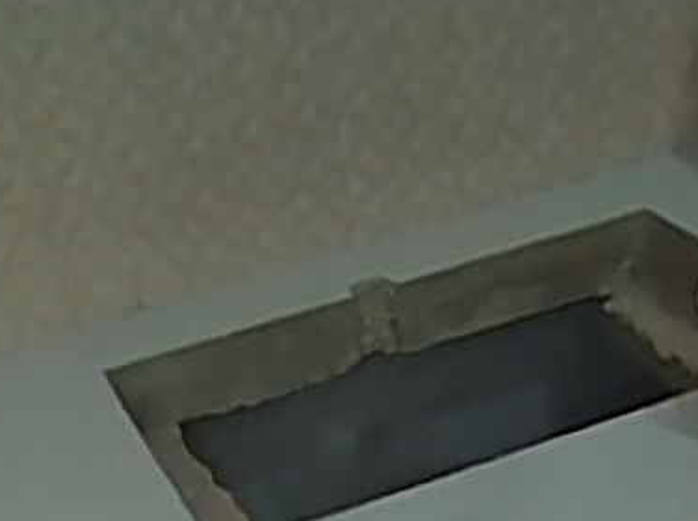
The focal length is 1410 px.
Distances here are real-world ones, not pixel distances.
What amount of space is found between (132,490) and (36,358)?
0.952 ft

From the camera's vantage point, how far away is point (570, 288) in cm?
161.2

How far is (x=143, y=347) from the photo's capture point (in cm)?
152.0

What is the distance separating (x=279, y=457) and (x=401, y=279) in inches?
10.10

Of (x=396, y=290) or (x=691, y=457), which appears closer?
(x=691, y=457)

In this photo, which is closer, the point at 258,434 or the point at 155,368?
the point at 155,368

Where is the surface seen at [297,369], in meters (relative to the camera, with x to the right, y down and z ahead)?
(-0.054, 0.117, 1.505)

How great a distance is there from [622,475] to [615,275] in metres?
0.494

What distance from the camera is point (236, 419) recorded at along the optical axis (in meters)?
1.511

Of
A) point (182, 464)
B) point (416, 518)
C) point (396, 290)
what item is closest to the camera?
point (416, 518)

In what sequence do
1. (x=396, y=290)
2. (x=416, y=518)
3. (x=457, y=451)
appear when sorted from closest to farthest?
(x=416, y=518), (x=396, y=290), (x=457, y=451)

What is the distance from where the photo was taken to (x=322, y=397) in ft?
5.135

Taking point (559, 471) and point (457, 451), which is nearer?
point (559, 471)

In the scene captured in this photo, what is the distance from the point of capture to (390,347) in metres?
1.571

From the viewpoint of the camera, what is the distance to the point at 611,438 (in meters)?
1.193

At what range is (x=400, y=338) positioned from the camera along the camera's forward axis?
1568 mm

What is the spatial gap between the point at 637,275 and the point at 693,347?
101 mm

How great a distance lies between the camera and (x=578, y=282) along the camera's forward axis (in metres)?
1.603

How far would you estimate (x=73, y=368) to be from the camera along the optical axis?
1.408 metres

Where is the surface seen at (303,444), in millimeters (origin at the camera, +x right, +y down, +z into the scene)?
(-53, 213, 1631)

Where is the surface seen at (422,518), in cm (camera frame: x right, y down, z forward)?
(5.8, 20.5, 112.7)

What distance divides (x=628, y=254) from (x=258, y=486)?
500mm

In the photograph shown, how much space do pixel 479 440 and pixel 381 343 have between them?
318mm
